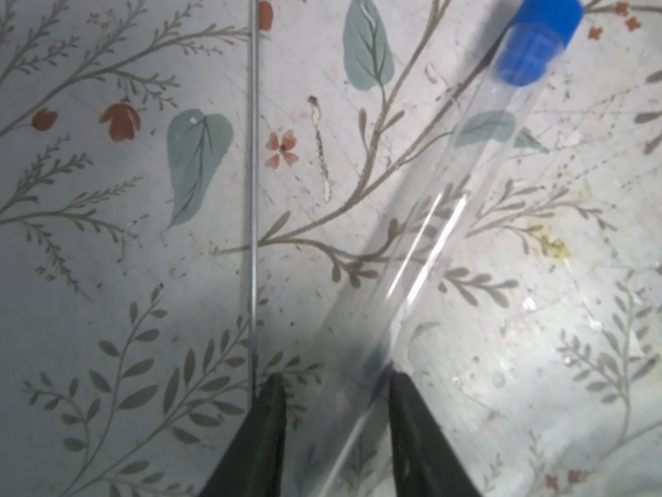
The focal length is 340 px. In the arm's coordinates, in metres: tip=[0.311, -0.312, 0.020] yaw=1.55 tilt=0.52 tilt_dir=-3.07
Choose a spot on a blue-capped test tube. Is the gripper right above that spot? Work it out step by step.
Blue-capped test tube: at (456, 209)
Going straight down, the gripper lands at: (334, 385)
Error right in the image ≈ 0.035 m
Error up in the image ≈ 0.047 m
Image right, in the arm's axes = (cos(yaw), sin(yaw)) = (cos(1.55), sin(1.55)) = (0.021, 1.000)
Image up, in the arm's axes = (-sin(yaw), cos(yaw)) = (-1.000, 0.021)
Move = error right · image right + error up · image up = 0.035 · (0.021, 1.000) + 0.047 · (-1.000, 0.021) = (-0.046, 0.036) m
Goal = tip + move = (0.311, -0.312) + (-0.046, 0.036) = (0.265, -0.276) m
Length of the move = √((-0.046)² + 0.036²) = 0.058 m
Lined up (within 0.02 m)? 0.058 ≥ 0.02, so no
